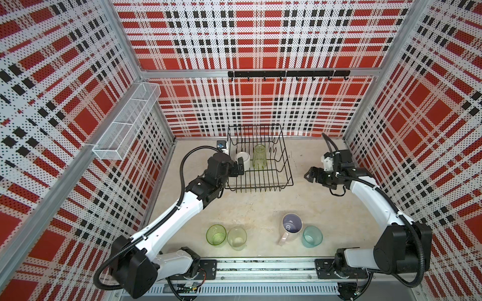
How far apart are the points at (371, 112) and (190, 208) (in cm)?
105.7
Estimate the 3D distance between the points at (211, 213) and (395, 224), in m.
0.73
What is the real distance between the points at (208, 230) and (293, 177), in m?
0.45
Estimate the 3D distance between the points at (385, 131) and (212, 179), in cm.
88.3
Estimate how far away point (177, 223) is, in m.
0.47
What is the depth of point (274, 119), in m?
1.19
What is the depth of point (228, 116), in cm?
116.8
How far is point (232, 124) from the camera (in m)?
1.23
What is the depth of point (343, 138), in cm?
126.0
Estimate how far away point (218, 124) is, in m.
1.21
